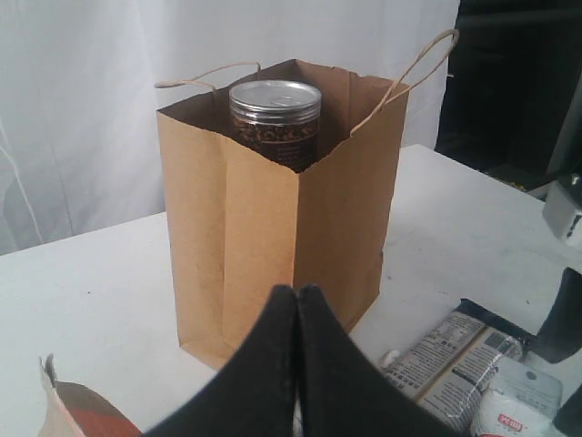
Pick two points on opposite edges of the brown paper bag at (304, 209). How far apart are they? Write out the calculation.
True size ≈ 22.6 cm
Edges: (167, 222), (391, 201)
Apparent size = √((391 - 167)² + (222 - 201)²) = 225 px
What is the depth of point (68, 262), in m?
0.615
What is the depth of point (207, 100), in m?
0.394
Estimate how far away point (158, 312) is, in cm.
53.4
